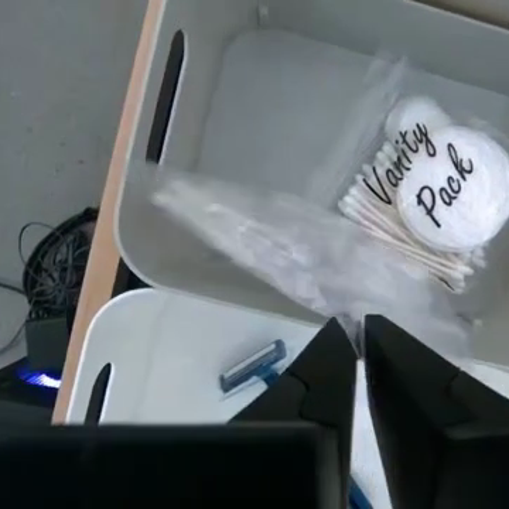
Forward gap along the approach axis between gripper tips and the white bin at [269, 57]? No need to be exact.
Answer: about 16 centimeters
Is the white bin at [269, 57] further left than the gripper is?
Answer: yes
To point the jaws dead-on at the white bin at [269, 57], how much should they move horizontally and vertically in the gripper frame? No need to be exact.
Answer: left 4 centimeters; up 7 centimeters
